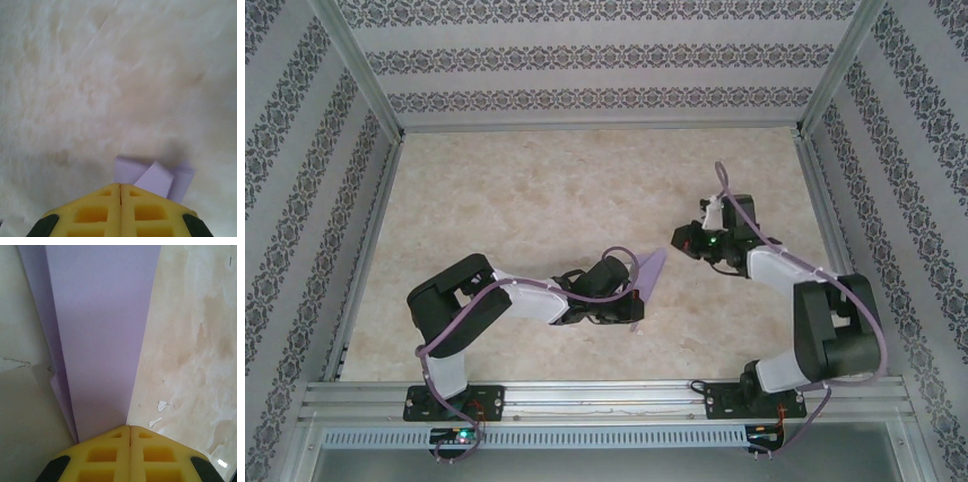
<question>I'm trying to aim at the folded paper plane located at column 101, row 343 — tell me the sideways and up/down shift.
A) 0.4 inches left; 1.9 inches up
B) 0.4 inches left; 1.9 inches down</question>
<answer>A</answer>
